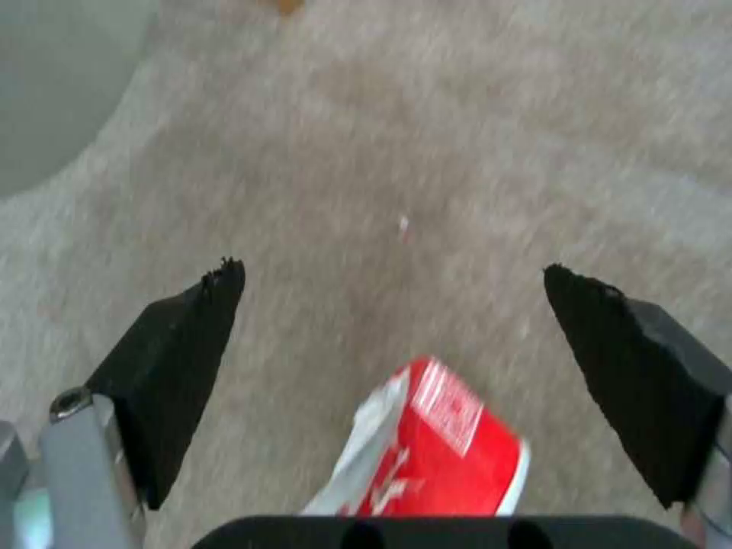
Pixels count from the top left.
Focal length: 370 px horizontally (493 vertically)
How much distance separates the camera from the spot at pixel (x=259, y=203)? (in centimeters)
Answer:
33.2 cm.
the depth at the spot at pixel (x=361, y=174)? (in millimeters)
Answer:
331 mm.
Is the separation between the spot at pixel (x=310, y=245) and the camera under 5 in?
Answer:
Nope.
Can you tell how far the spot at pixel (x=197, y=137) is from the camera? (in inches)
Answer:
15.1 in.
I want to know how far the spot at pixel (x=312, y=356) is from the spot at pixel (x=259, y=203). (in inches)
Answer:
5.1 in.
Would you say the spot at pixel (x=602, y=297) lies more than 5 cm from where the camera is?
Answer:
Yep.
